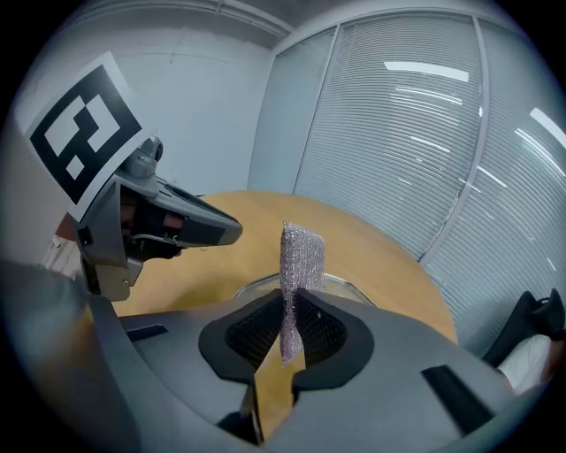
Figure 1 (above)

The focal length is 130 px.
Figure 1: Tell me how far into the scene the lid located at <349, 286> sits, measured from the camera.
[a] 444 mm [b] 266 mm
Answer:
[b]
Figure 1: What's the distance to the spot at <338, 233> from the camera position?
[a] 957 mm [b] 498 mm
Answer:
[b]
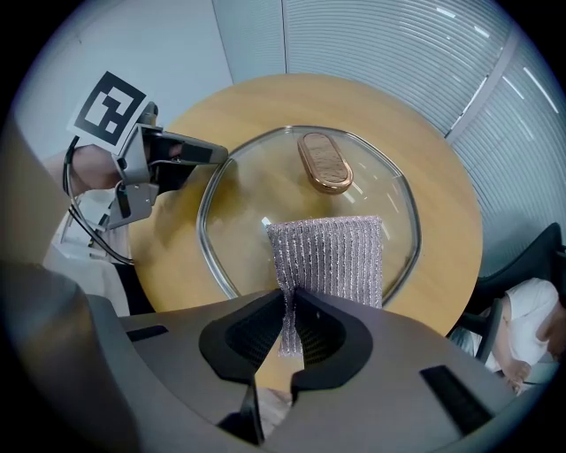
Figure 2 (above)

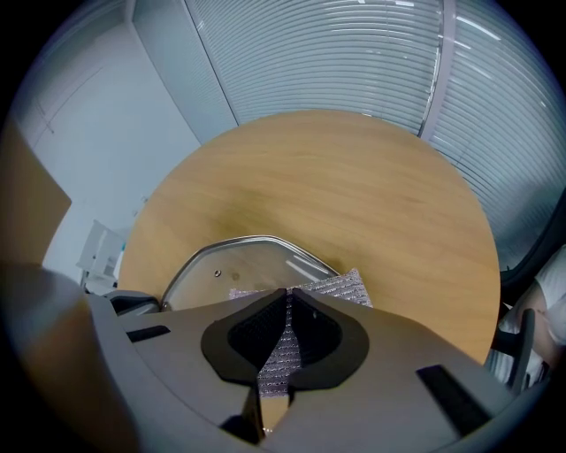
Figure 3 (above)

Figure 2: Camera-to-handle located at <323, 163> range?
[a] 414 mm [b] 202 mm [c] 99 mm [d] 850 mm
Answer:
[c]
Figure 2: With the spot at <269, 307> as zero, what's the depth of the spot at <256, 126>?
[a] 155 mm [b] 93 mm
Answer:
[a]
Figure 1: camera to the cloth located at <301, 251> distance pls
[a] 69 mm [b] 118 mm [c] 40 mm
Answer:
[b]
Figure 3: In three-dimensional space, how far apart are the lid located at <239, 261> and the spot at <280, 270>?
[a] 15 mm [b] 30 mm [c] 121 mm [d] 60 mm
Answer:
[d]
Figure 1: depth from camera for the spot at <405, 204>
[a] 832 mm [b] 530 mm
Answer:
[b]
